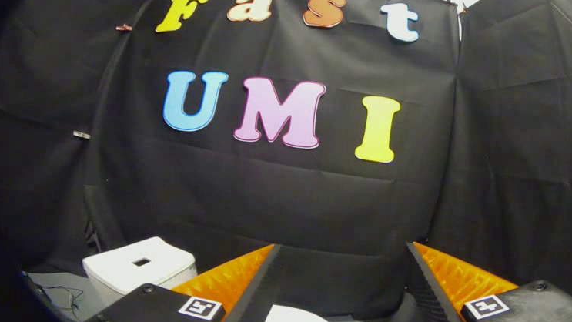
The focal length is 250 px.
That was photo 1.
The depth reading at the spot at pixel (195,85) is 1090 millimeters.
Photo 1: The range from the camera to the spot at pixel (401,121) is 952 millimeters.
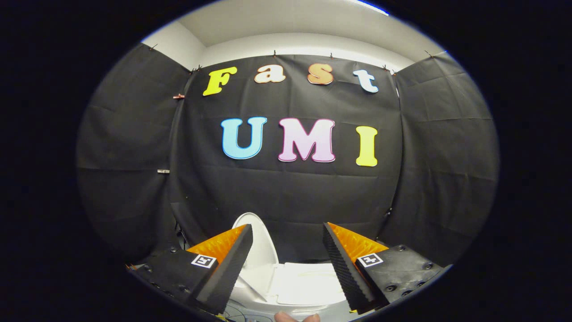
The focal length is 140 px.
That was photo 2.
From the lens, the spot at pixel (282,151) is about 913 millimeters away.
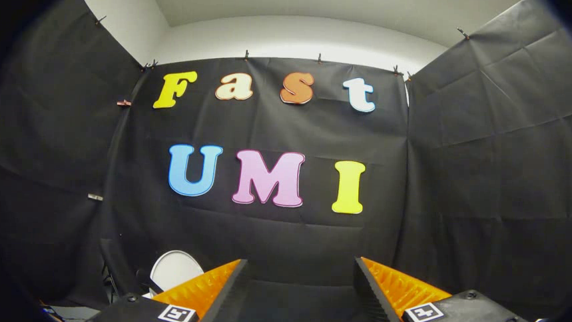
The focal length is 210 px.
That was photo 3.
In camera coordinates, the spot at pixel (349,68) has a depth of 1260 millimeters.
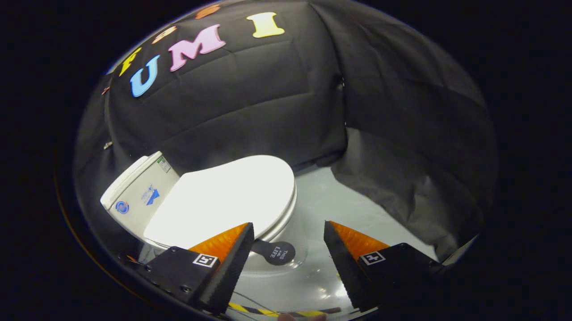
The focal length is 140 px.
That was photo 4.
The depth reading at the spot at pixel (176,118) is 647 millimeters.
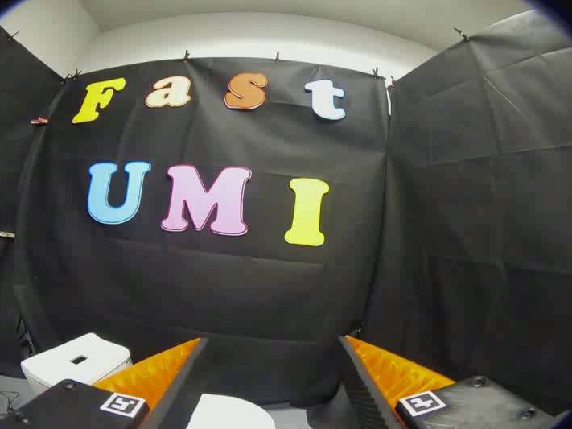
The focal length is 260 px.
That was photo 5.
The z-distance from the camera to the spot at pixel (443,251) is 768 millimeters.
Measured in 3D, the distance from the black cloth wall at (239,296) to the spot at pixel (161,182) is 641 millimeters.
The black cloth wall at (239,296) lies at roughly 995 millimeters from the camera.
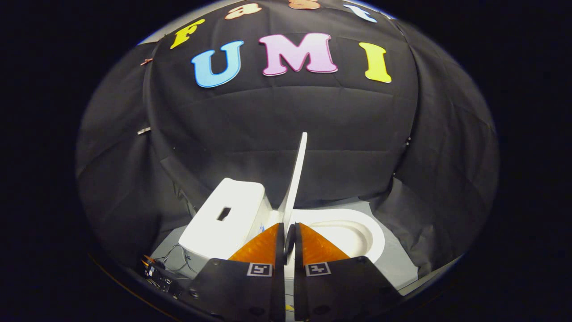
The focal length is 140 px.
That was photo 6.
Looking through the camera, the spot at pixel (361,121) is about 710 millimeters away.
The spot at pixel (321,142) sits 805 millimeters from the camera.
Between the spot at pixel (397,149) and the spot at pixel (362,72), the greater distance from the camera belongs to the spot at pixel (397,149).
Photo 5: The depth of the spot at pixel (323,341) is 1013 millimeters.
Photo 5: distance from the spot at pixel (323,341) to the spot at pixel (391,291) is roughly 393 millimeters
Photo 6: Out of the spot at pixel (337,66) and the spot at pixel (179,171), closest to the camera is the spot at pixel (337,66).
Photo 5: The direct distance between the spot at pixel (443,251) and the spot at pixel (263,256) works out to 685 millimeters.
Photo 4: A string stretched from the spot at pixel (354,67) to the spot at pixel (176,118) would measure 1066 millimeters.
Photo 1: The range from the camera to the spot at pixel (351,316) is 1048 millimeters.
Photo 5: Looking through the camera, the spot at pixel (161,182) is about 1005 millimeters away.
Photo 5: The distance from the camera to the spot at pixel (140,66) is 1046 millimeters.
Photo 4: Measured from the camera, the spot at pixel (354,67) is 506 millimeters away.
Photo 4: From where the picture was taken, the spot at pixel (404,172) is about 532 millimeters away.
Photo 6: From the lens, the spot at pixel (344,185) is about 997 millimeters away.
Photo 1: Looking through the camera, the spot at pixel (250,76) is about 1048 millimeters away.
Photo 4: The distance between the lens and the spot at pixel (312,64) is 612 millimeters.
